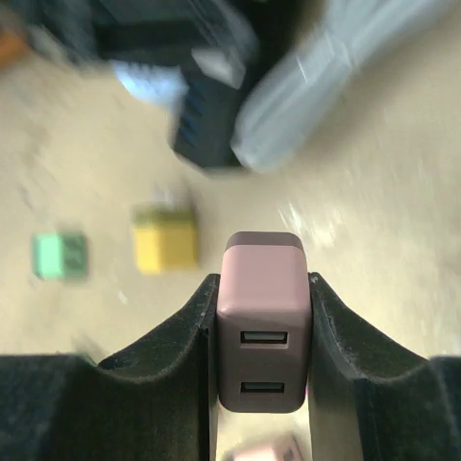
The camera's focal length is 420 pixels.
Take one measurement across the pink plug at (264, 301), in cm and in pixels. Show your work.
Actual size ≈ 5.3 cm
Edges: (264, 231), (264, 412)
Size in pixels = 412 − 231 = 181 px
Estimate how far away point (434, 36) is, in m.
0.228
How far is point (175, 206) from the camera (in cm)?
33.3
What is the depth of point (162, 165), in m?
0.341
